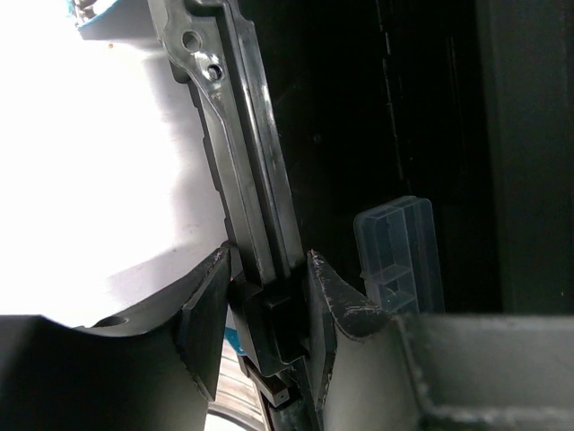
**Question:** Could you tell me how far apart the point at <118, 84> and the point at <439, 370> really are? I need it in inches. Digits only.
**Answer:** 8.0

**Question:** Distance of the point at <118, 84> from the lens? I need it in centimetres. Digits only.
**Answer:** 18.6

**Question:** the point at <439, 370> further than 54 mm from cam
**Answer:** No.

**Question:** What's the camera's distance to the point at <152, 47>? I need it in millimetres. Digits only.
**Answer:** 190

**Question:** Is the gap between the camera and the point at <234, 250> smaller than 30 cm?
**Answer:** Yes.

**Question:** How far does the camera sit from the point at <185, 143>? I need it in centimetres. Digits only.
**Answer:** 20.6

